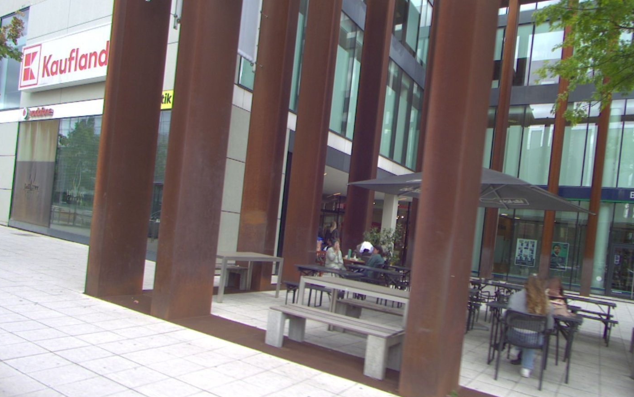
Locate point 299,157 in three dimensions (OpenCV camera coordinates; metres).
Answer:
(-0.43, -0.93, 10.85)

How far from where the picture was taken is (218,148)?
6321mm

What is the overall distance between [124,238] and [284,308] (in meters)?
2.77

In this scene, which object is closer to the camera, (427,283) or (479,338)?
(427,283)

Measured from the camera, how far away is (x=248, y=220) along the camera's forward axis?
9382mm

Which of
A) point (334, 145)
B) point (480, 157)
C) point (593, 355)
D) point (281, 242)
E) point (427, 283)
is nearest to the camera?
point (427, 283)

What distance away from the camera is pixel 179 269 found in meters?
5.79

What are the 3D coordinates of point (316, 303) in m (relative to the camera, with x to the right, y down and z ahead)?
(-0.02, 1.99, 8.64)

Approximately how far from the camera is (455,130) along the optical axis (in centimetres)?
394

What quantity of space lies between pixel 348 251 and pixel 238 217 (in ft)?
11.8

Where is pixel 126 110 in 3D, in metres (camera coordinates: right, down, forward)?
(-2.86, -1.26, 6.94)

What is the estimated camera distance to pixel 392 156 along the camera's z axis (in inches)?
732

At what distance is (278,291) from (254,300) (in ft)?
2.22

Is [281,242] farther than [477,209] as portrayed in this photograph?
Yes

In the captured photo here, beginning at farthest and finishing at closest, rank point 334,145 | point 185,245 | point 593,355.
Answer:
point 334,145, point 593,355, point 185,245

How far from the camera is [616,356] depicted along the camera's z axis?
710 centimetres

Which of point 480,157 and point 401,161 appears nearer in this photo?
point 480,157

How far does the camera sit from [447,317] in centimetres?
377

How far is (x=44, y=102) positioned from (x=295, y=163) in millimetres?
10769

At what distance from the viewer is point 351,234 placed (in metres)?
13.0

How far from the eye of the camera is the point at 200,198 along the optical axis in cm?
606

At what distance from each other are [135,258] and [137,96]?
2.41 meters

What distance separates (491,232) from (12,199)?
63.7ft
